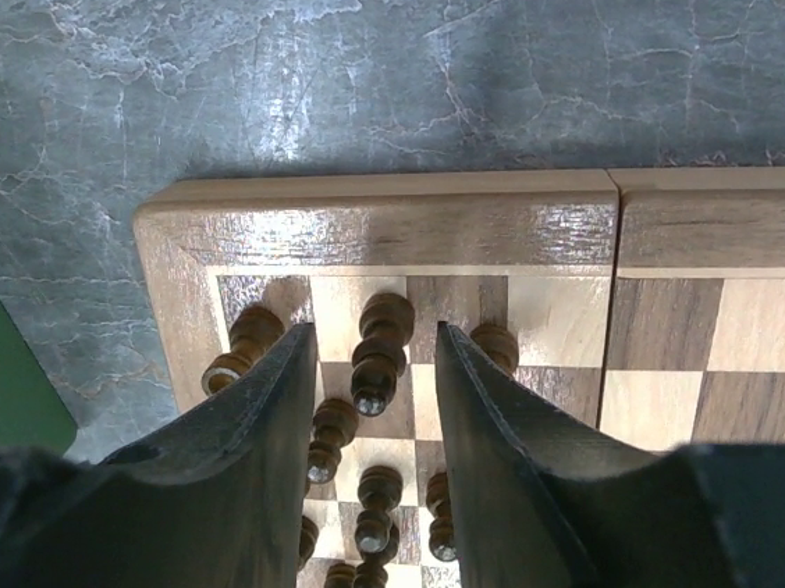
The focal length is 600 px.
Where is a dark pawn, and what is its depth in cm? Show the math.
Position in the image: (387, 314)
Opposite edges: (355, 349), (405, 360)
Apparent size = √((405 − 355)² + (360 − 349)²) = 51 px
Actual size ≈ 1.4 cm
Depth = focal length × actual size / apparent size = 600 × 1.4 / 51 = 16.5 cm
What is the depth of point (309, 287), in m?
0.184
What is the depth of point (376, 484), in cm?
20.4
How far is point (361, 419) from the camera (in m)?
0.202
